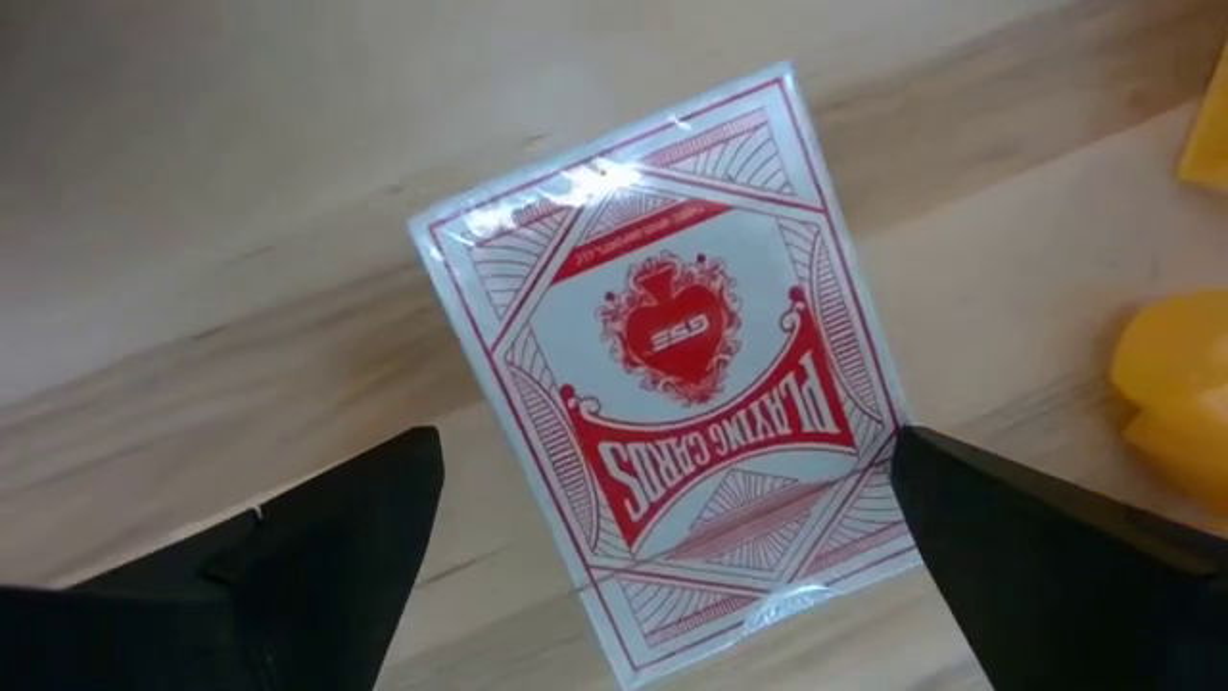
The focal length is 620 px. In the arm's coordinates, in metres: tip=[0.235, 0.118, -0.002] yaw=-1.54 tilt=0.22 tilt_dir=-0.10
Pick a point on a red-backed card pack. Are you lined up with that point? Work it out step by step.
Red-backed card pack: pixel (670, 365)
Where the gripper would land: (667, 440)
Error right in the picture ≈ 0.000 m
Error up in the picture ≈ 0.015 m
Picture right, in the arm's axes = (cos(yaw), sin(yaw)) = (cos(-1.54), sin(-1.54)) = (0.031, -1.000)
Picture up, in the arm's axes = (-sin(yaw), cos(yaw)) = (1.000, 0.031)
Move = error right × picture right + error up × picture up = 0.000 × (0.031, -1.000) + 0.015 × (1.000, 0.031) = (0.015, 0.000) m
Goal = tip + move = (0.235, 0.118) + (0.015, 0.000) = (0.250, 0.118) m
Distance to move = √(0.015² + 0.000²) = 0.015 m
Lined up (within 0.02 m)? 0.015 < 0.02, so yes
